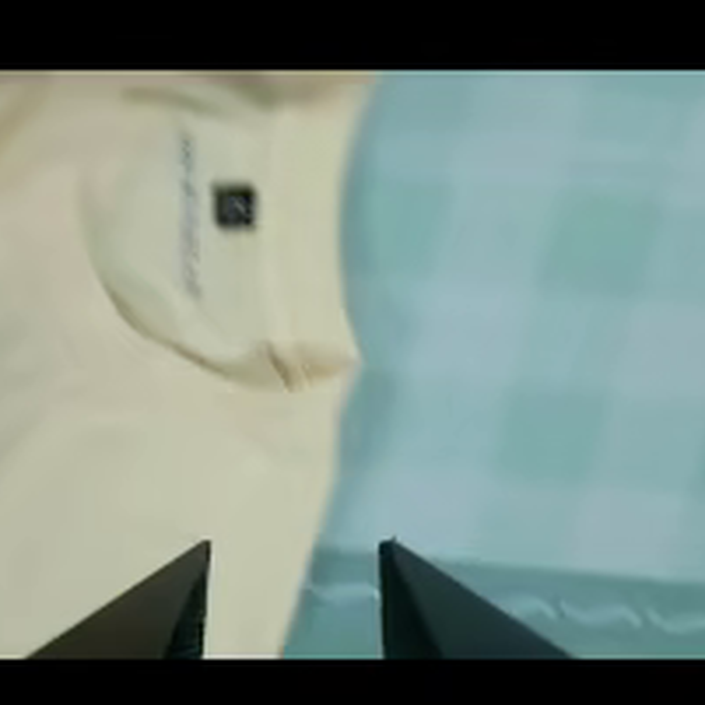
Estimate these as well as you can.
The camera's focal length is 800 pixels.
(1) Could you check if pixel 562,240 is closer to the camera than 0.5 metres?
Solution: Yes.
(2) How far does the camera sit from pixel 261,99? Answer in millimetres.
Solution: 308
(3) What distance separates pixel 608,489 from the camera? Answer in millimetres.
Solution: 338
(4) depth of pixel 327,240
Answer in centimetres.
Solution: 31.5
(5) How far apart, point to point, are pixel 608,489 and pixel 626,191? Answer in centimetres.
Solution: 11.9
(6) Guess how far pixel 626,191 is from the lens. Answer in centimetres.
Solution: 32.0
